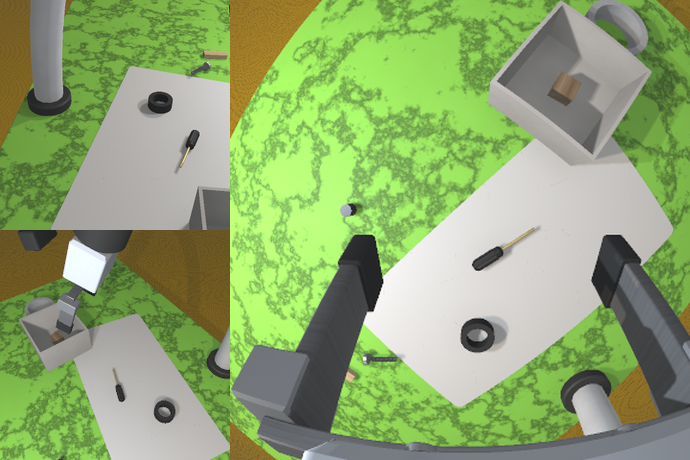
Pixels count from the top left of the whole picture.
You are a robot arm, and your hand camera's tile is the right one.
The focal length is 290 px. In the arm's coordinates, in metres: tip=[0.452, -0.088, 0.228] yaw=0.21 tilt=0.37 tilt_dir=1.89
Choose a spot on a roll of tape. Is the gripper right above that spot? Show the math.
Roll of tape: at (477, 344)
Where the gripper would land: (482, 207)
Error right in the image ≈ -0.004 m
Error up in the image ≈ -0.202 m
Image right, in the arm's axes = (cos(yaw), sin(yaw)) = (cos(0.21), sin(0.21)) = (0.978, 0.208)
Image up, in the arm's axes = (-sin(yaw), cos(yaw)) = (-0.208, 0.978)
Move = error right × image right + error up × image up = -0.004 × (0.978, 0.208) + (-0.202) × (-0.208, 0.978) = (0.038, -0.198) m
New position = tip + move = (0.452, -0.088) + (0.038, -0.198) = (0.490, -0.286) m
Distance to move = √(0.038² + (-0.198)²) = 0.202 m
Lined up (within 0.02 m)? 0.202 ≥ 0.02, so no
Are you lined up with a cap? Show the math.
Cap: at (347, 210)
Where the gripper would land: (482, 207)
Error right in the image ≈ -0.185 m
Error up in the image ≈ 0.000 m
Image right, in the arm's axes = (cos(yaw), sin(yaw)) = (cos(0.21), sin(0.21)) = (0.978, 0.208)
Image up, in the arm's axes = (-sin(yaw), cos(yaw)) = (-0.208, 0.978)
Move = error right × image right + error up × image up = -0.185 × (0.978, 0.208) + 0.000 × (-0.208, 0.978) = (-0.181, -0.038) m
New position = tip + move = (0.452, -0.088) + (-0.181, -0.038) = (0.271, -0.126) m
Distance to move = √((-0.181)² + (-0.038)²) = 0.185 m
Lined up (within 0.02 m)? 0.185 ≥ 0.02, so no
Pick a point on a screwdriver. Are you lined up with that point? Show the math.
Screwdriver: at (494, 254)
Where the gripper would land: (482, 207)
Error right in the image ≈ 0.017 m
Error up in the image ≈ -0.061 m
Image right, in the arm's axes = (cos(yaw), sin(yaw)) = (cos(0.21), sin(0.21)) = (0.978, 0.208)
Image up, in the arm's axes = (-sin(yaw), cos(yaw)) = (-0.208, 0.978)
Move = error right × image right + error up × image up = 0.017 × (0.978, 0.208) + (-0.061) × (-0.208, 0.978) = (0.029, -0.056) m
New position = tip + move = (0.452, -0.088) + (0.029, -0.056) = (0.481, -0.144) m
Distance to move = √(0.029² + (-0.056)²) = 0.063 m
Lined up (within 0.02 m)? 0.063 ≥ 0.02, so no
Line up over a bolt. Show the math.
Bolt: at (376, 358)
Where the gripper would land: (482, 207)
Error right in the image ≈ -0.165 m
Error up in the image ≈ -0.239 m
Image right, in the arm's axes = (cos(yaw), sin(yaw)) = (cos(0.21), sin(0.21)) = (0.978, 0.208)
Image up, in the arm's axes = (-sin(yaw), cos(yaw)) = (-0.208, 0.978)
Move = error right × image right + error up × image up = -0.165 × (0.978, 0.208) + (-0.239) × (-0.208, 0.978) = (-0.112, -0.268) m
New position = tip + move = (0.452, -0.088) + (-0.112, -0.268) = (0.340, -0.356) m
Distance to move = √((-0.112)² + (-0.268)²) = 0.290 m
Lined up before moving (within 0.02 m)? 0.290 ≥ 0.02, so no
